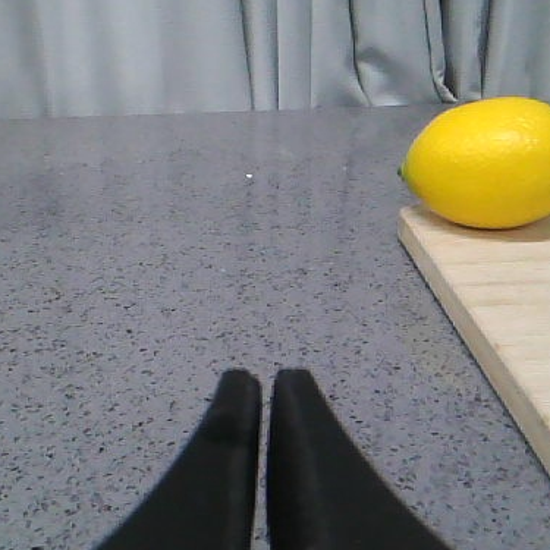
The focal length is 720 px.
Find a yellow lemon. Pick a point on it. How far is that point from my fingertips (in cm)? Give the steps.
Where the fingertips would meet: at (265, 420), depth ≈ 11.6 cm
Yellow lemon: at (496, 163), depth ≈ 34.1 cm
Forward = object depth − fingertip depth = 34.1 − 11.6 = 22.5 cm
Right of the fingertips ≈ 10.8 cm
Down from the fingertips ≈ -5.7 cm
Straight-line distance = √(forward² + right² + down²) = √(22.5² + 10.8² + (-5.7)²) = 25.6 cm
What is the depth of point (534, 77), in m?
0.745
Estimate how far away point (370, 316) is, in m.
0.332
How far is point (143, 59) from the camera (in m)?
0.690
